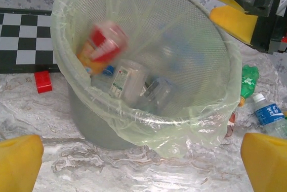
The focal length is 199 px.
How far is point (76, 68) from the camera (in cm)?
21.7
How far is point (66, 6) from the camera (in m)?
0.258
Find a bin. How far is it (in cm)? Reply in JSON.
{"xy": [92, 126], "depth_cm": 43.6}
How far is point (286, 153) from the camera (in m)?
0.068
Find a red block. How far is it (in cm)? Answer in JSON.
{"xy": [43, 82], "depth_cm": 47.1}
